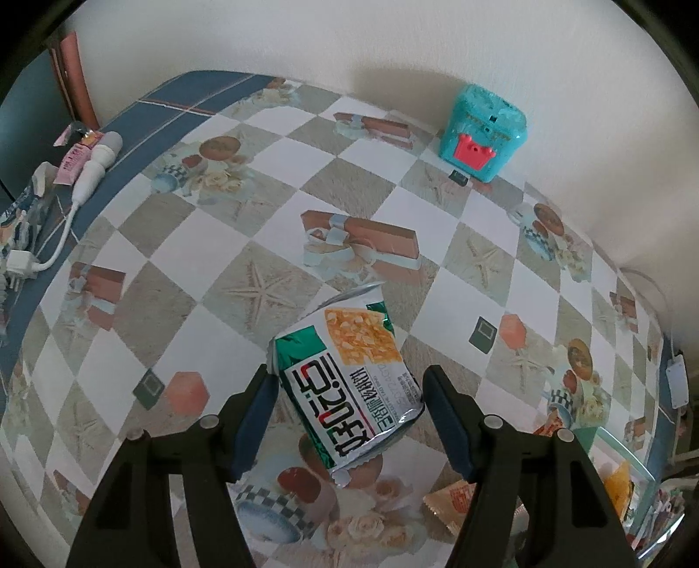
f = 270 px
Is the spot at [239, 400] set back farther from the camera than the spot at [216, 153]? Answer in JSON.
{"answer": false}

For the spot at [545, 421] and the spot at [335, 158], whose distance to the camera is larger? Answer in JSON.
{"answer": "spot at [335, 158]"}

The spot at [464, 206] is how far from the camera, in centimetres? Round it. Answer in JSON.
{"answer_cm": 23}

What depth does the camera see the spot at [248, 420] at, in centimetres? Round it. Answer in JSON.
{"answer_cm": 8}

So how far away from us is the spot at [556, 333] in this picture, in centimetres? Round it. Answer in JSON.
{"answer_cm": 20}

